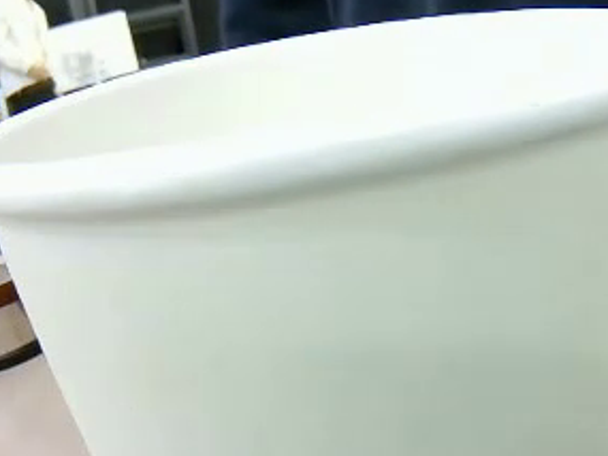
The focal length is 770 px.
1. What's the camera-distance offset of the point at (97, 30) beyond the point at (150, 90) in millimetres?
4819 mm
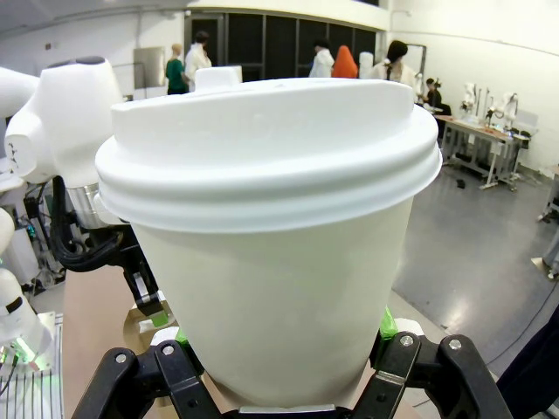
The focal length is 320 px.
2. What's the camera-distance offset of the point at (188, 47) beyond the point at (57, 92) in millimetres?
5266 mm
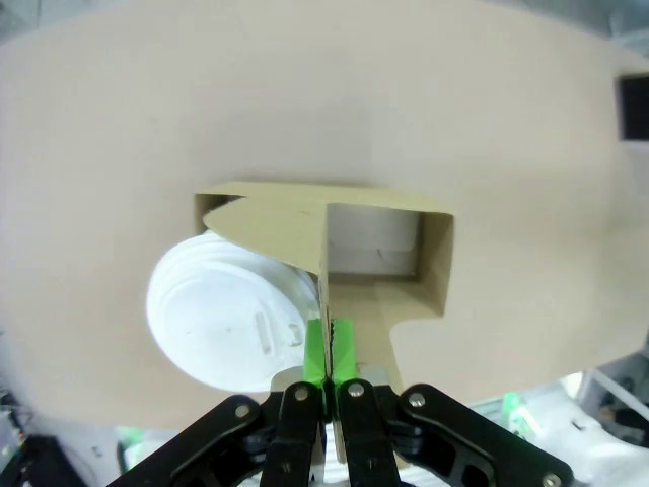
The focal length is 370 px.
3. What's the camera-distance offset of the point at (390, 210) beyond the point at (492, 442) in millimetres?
361 mm
